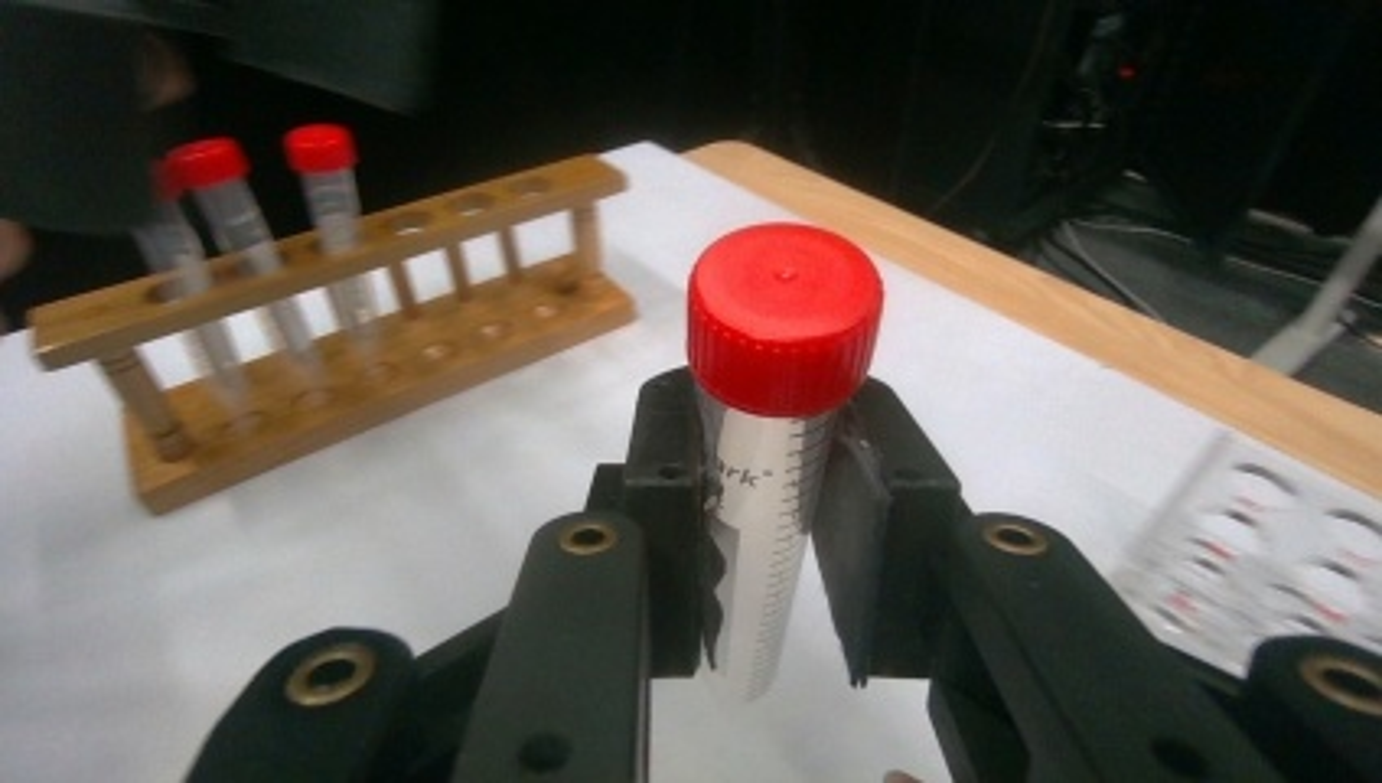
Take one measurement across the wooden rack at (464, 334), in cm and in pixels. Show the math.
True size ≈ 21.6 cm
Edge pixels: (124, 403), (598, 270)
Size in pixels = √((598 - 124)² + (403 - 270)²) = 492 px
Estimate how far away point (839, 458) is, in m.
0.08
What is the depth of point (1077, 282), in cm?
159.4
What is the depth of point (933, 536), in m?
0.07
